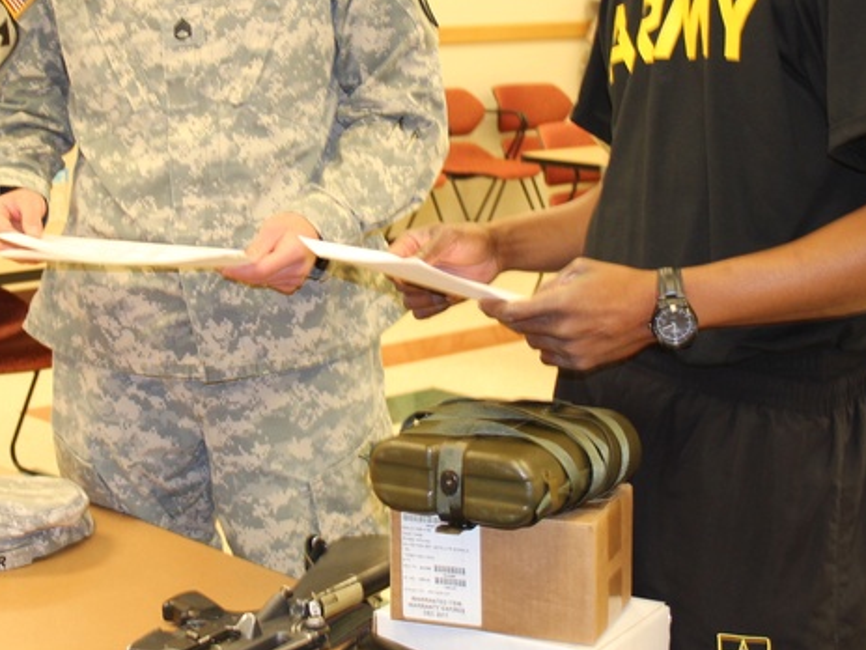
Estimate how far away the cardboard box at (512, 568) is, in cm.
141.1
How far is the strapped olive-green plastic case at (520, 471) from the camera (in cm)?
142.3
